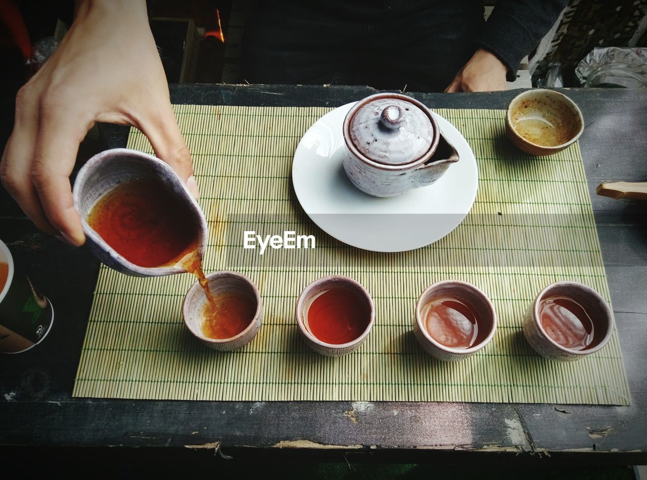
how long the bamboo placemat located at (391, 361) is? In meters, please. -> About 0.456 m.
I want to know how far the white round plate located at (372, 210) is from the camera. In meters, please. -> About 0.457 m.
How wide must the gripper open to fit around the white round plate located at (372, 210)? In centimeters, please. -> About 16.4 cm.
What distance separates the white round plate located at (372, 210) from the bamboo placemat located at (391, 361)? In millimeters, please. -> About 133 mm.
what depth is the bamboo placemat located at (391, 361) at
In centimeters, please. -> About 43.2 cm.
